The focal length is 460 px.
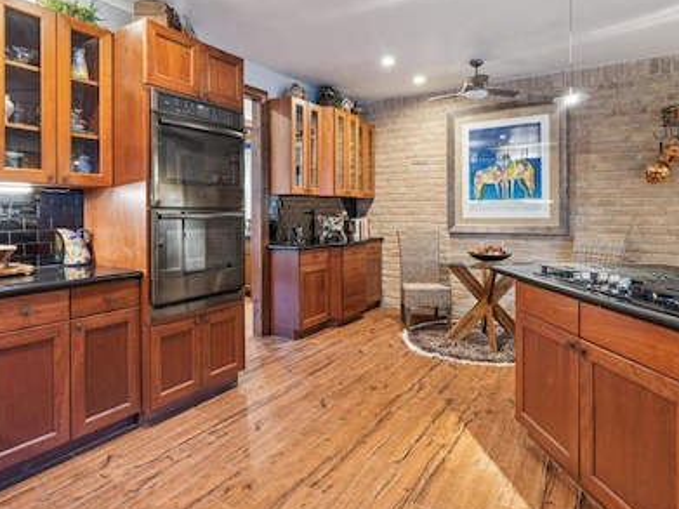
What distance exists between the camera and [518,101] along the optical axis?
4.83m

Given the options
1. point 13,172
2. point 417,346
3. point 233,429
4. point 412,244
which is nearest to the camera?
point 13,172

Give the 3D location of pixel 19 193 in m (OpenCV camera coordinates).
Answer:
(-1.84, -0.35, 2.52)

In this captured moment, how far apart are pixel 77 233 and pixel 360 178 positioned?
3.36 metres

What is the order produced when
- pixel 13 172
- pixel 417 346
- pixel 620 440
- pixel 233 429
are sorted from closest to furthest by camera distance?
pixel 620 440 → pixel 13 172 → pixel 233 429 → pixel 417 346

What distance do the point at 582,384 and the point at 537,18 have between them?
2.75 m

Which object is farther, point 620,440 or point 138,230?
point 138,230

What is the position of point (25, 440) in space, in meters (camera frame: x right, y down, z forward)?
(-1.45, 0.85, 2.10)

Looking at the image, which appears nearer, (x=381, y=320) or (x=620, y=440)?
(x=620, y=440)

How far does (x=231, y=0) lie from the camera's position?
9.79 feet

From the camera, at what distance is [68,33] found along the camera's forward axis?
7.71 ft

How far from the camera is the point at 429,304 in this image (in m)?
4.64

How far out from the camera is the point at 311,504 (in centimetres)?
205

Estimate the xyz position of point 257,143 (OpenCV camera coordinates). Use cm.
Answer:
(-82, -112, 446)

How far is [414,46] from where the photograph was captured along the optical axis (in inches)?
153

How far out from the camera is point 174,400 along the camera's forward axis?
278cm

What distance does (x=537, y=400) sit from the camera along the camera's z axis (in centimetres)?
237

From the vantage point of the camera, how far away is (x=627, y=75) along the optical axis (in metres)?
4.37

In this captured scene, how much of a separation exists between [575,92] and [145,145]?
2625 mm

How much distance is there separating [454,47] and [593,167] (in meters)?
1.87

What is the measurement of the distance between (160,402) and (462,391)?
1.99 metres

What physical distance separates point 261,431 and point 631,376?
6.09ft

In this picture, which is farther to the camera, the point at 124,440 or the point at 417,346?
the point at 417,346
